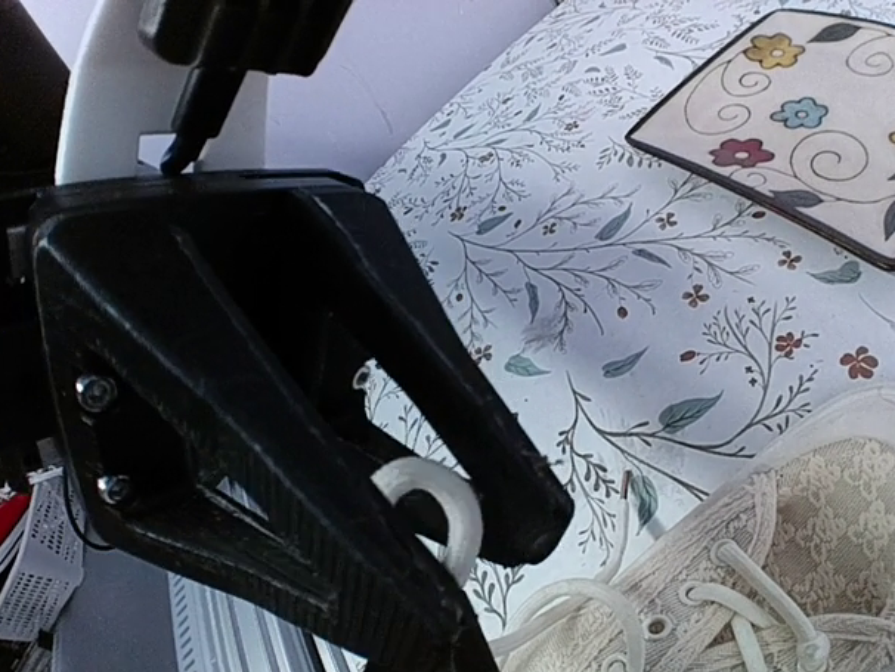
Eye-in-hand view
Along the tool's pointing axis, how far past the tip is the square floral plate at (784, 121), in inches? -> 8.2 inches
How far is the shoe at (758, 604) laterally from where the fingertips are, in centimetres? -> 9.1 centimetres to the right
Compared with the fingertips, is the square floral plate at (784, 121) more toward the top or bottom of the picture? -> top
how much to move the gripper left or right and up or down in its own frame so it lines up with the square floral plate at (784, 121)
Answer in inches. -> 8.7 inches to the right, then 4.6 inches up
